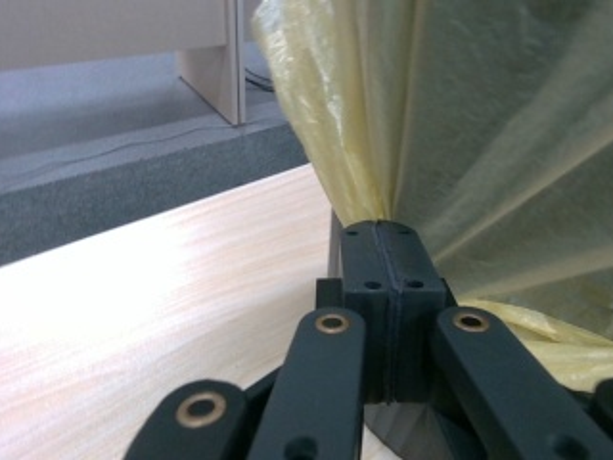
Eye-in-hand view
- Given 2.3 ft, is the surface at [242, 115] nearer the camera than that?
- no
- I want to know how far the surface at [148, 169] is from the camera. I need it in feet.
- 4.8 ft
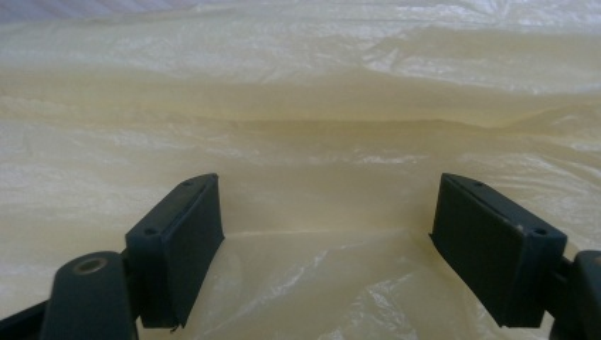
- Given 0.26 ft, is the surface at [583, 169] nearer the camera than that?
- no
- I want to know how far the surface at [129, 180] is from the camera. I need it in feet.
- 0.4 ft
